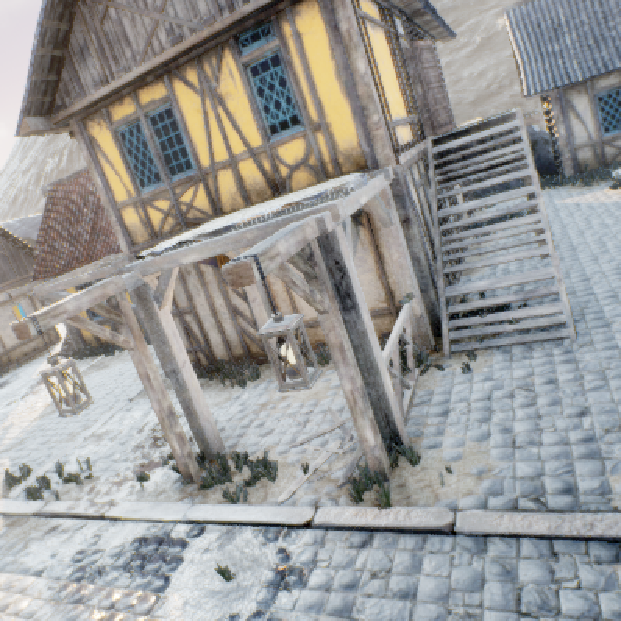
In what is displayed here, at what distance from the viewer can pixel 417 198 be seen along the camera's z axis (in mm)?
9028

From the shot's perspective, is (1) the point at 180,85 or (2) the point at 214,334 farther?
(2) the point at 214,334

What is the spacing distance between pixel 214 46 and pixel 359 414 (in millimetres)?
6453

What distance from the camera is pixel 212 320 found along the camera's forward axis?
10271 millimetres

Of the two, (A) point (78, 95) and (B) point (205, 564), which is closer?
(B) point (205, 564)

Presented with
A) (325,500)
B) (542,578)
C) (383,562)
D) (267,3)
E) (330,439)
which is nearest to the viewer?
(542,578)

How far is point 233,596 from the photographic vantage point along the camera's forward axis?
15.5 ft

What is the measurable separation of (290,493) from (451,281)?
626 cm

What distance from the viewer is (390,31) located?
9932mm

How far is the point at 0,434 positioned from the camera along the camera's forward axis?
11.2m

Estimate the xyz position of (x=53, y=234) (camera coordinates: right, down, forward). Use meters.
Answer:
(-8.57, -2.53, 15.66)

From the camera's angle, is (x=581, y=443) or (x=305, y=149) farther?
(x=305, y=149)

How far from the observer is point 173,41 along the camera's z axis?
797 cm

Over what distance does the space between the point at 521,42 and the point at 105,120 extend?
1439 centimetres

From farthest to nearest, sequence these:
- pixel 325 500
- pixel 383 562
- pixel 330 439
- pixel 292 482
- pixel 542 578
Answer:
pixel 330 439
pixel 292 482
pixel 325 500
pixel 383 562
pixel 542 578

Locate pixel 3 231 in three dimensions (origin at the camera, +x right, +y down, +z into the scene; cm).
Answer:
(-1217, -313, 1842)

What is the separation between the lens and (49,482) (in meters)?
7.80

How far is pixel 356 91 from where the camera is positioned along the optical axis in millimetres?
7727

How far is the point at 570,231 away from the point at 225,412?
905cm

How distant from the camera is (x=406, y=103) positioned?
1013cm

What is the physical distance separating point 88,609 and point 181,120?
7520mm

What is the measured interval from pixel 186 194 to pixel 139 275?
344 cm

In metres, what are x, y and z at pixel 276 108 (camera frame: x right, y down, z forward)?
(-0.59, -3.37, 8.18)
